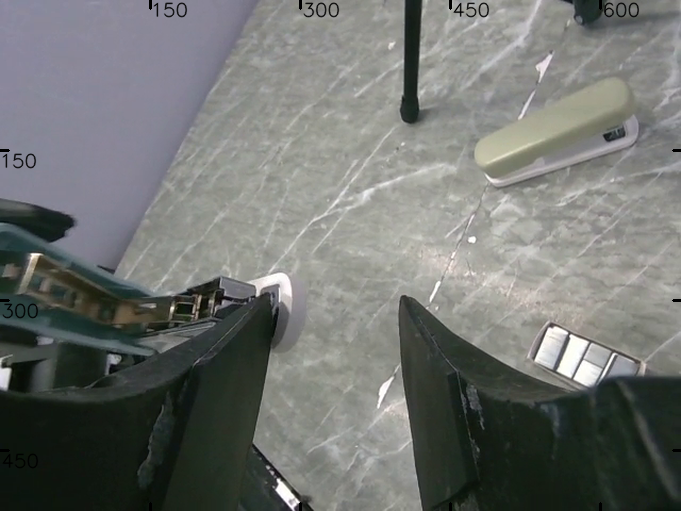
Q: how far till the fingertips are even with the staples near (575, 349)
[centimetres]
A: ~4.2 cm
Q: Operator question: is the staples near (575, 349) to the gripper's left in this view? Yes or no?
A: No
